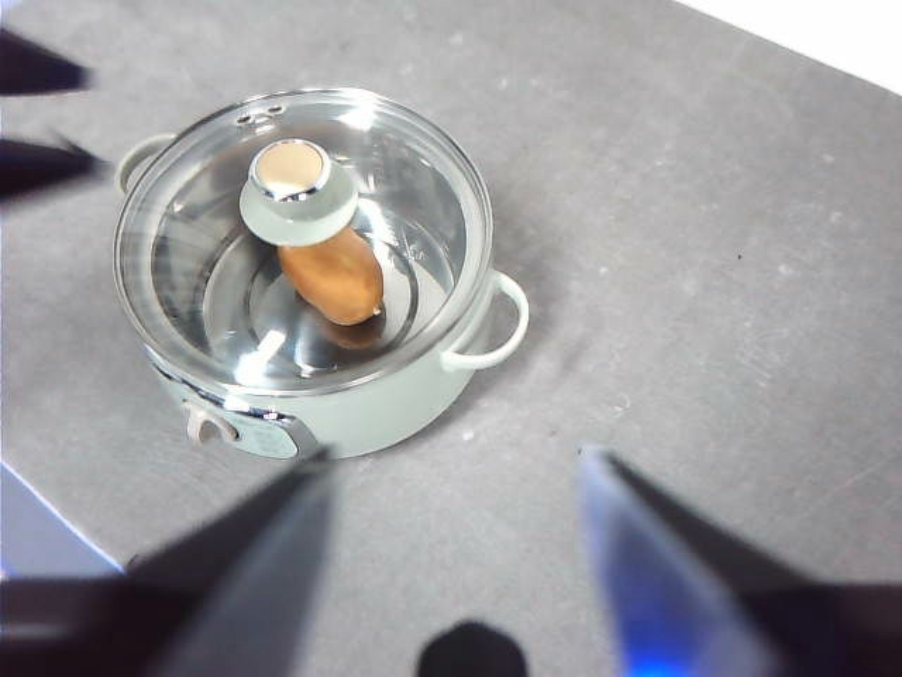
Measure the width of the lid @ (212, 302) from the image. No need to be exact.
24 cm
The orange-brown potato @ (336, 274) — depth? No need to be exact.
44 cm
